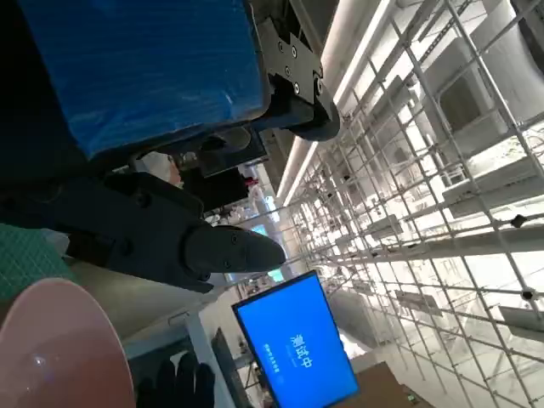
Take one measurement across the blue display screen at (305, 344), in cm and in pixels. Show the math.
Actual size ≈ 30.9 cm
Edges: (259, 365), (337, 330)
Apparent size = √((337 - 259)² + (365 - 330)²) = 85 px
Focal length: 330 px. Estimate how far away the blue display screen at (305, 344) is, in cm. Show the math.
Depth = focal length × actual size / apparent size = 330 × 30.9 / 85 = 120.0 cm
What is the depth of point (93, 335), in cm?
36.2
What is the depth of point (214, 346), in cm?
120.1
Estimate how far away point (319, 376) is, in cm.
120.0
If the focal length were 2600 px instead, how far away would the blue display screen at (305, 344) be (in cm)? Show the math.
Depth = focal length × actual size / apparent size = 2600 × 30.9 / 85 = 945.2 cm
